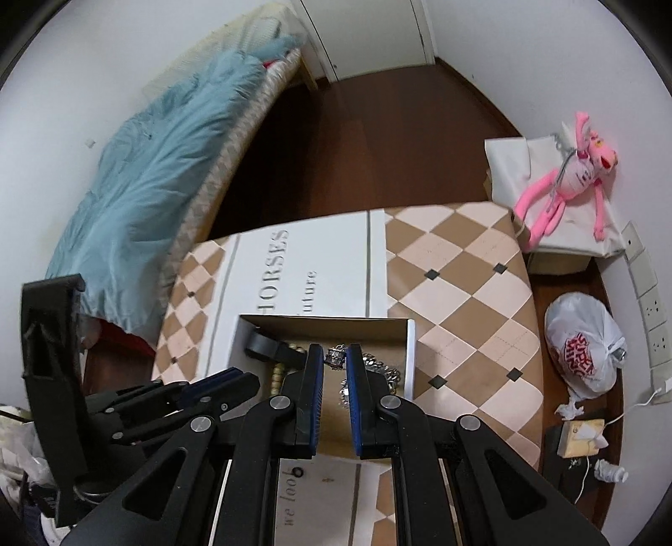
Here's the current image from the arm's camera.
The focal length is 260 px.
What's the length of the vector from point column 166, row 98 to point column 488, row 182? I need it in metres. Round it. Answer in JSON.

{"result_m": 1.93}

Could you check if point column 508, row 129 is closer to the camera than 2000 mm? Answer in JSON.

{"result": true}

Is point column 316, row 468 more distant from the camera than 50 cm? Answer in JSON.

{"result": false}

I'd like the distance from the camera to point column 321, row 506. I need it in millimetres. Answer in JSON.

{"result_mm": 201}

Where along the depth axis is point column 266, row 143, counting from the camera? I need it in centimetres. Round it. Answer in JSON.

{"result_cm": 144}

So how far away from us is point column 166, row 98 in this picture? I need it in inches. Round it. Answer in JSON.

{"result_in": 44}

